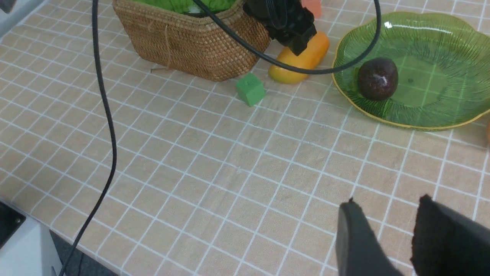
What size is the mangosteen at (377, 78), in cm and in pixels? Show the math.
Actual size ≈ 6.2 cm
Opposite edges: (377, 58), (377, 101)
Size in pixels = 101 - 58 = 43 px
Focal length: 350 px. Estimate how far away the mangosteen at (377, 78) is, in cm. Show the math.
Distance = focal length × actual size / size in pixels = 350 × 6.2 / 43 = 50.5 cm
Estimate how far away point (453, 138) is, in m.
0.493
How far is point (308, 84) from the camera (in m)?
0.595
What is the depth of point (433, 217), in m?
0.105
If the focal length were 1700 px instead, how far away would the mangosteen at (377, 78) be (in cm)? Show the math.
Distance = focal length × actual size / size in pixels = 1700 × 6.2 / 43 = 245.1 cm
